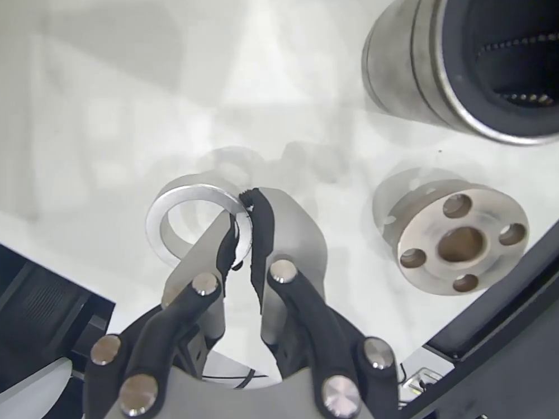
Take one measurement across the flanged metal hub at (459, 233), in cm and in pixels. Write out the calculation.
True size ≈ 5.6 cm
Opposite edges: (398, 264), (519, 205)
Size in pixels = √((519 − 398)² + (264 − 205)²) = 135 px
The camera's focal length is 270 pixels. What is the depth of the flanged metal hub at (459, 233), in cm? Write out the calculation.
Depth = focal length × true size / size in pixels = 270 × 5.6 / 135 = 11.2 cm
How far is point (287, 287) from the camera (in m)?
0.084
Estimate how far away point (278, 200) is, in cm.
11.5
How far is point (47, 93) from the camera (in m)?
0.146
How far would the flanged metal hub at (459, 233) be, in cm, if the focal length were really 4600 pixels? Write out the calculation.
Depth = focal length × true size / size in pixels = 4600 × 5.6 / 135 = 190.8 cm
